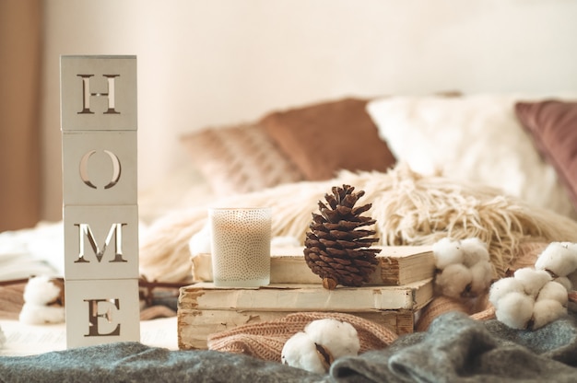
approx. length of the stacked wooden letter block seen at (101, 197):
0.32 m
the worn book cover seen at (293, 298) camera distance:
1.24 m
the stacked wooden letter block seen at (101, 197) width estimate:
0.08 m
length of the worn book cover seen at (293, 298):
0.28 m
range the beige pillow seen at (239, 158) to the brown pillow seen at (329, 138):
0.18 m
